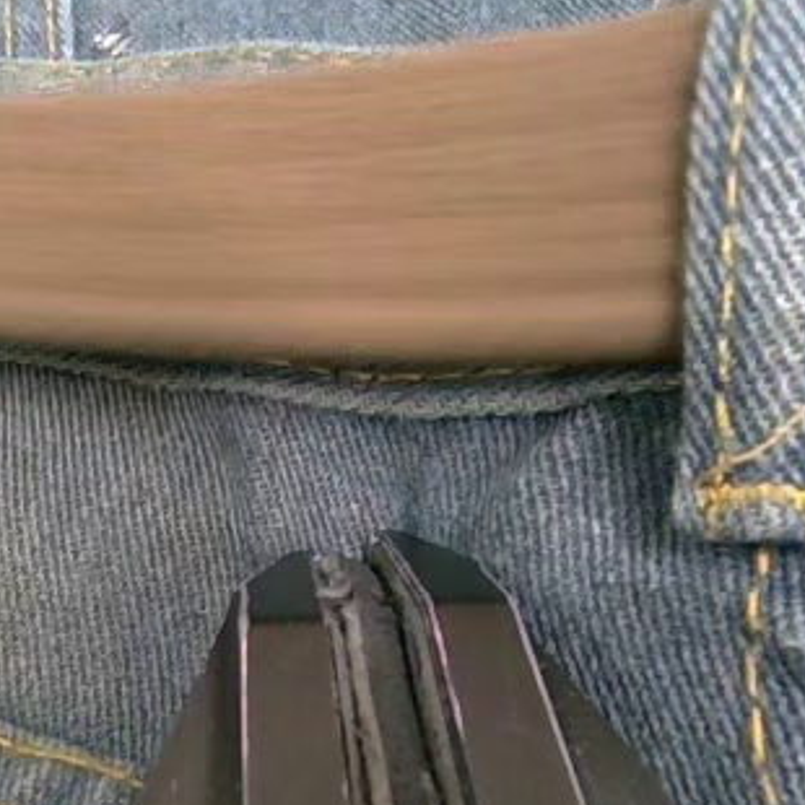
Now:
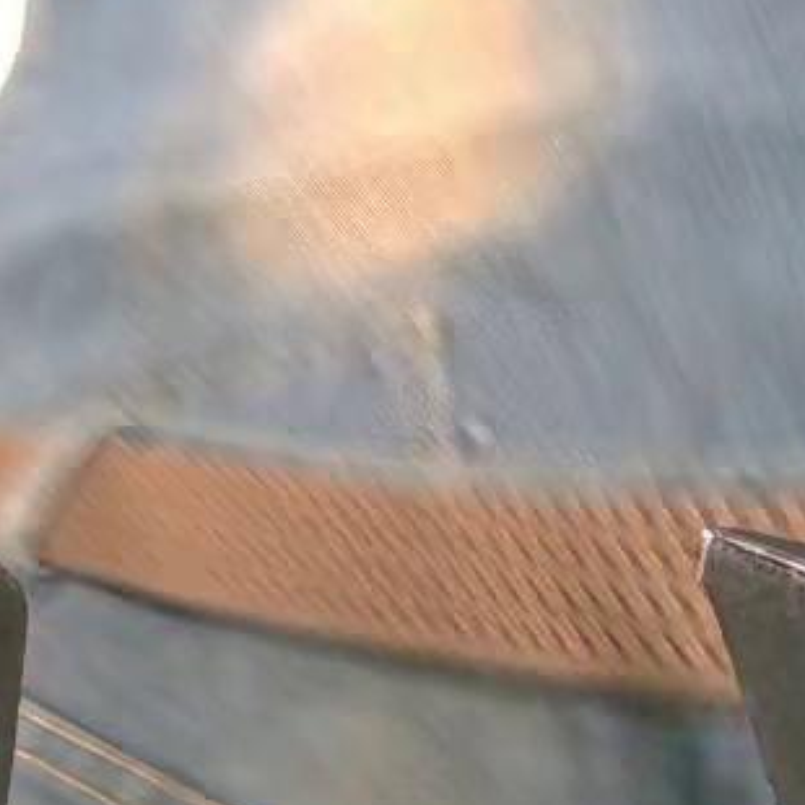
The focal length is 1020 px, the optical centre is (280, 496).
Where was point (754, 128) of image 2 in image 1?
out of view
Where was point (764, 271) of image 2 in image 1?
out of view
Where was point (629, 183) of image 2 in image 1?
out of view
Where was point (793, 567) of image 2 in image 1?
on the gripper
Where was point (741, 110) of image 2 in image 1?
out of view
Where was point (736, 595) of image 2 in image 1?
on the gripper
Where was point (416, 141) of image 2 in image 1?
out of view
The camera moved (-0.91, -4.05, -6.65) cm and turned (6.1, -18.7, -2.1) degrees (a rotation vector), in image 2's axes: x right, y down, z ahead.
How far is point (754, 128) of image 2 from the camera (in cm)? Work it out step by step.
Match in image 1: out of view, so can't triangulate
Estimated depth ≈ 19.8 cm
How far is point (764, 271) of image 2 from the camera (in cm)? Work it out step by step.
Match in image 1: out of view, so can't triangulate
Estimated depth ≈ 18.3 cm
